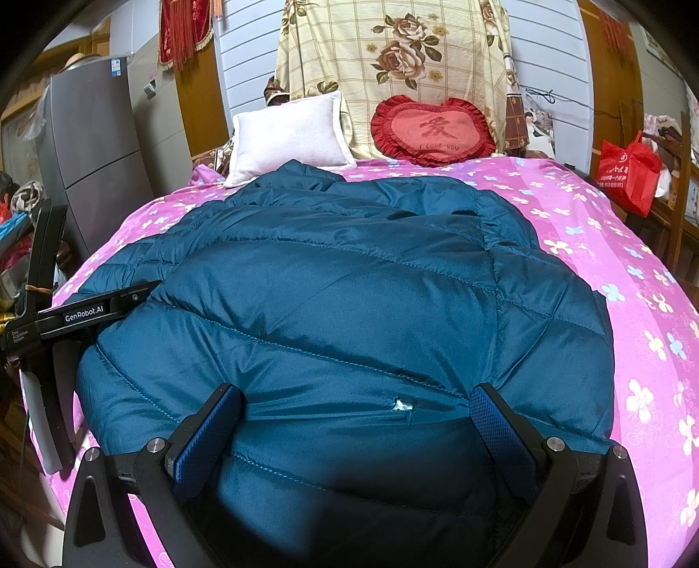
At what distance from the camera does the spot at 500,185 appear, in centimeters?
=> 51.3 centimeters
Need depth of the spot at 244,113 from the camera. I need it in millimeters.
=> 801 millimeters
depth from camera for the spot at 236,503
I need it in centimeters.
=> 7.3 centimeters
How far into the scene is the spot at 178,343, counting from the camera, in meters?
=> 0.126 meters
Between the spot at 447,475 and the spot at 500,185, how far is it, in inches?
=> 25.1 inches
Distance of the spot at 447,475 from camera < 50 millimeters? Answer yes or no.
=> no
